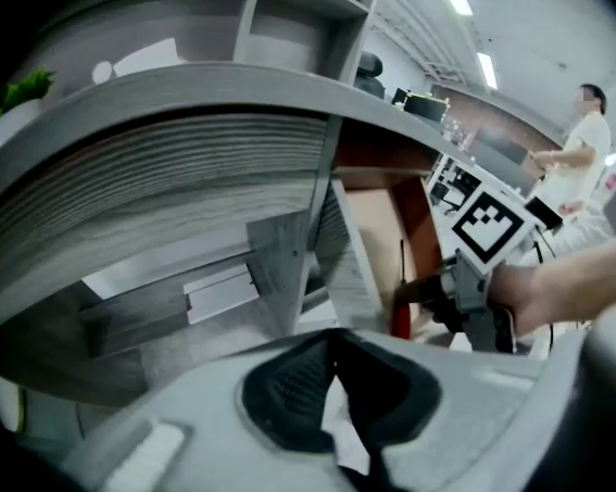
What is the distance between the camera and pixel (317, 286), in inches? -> 12.3 inches.
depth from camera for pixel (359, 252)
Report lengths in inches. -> 5.3 inches.
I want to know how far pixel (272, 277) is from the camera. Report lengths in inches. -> 14.2 inches.
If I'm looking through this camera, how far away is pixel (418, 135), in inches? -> 3.1 inches.
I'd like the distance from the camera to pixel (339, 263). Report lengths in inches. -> 6.2 inches.
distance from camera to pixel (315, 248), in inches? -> 7.4 inches.
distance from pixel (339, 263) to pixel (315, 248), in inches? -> 1.6 inches.
